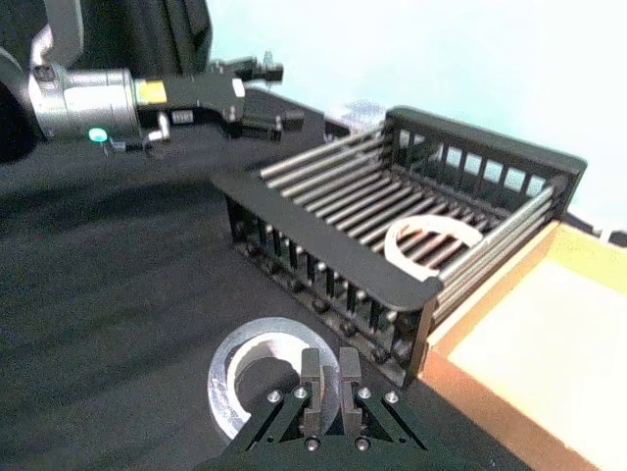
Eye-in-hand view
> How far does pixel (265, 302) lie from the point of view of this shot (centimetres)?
around 33.2 cm
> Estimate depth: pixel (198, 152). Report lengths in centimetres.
around 58.8 cm
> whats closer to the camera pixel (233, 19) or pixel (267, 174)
pixel (267, 174)
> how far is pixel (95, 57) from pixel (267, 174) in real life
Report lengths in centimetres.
around 82.1 cm
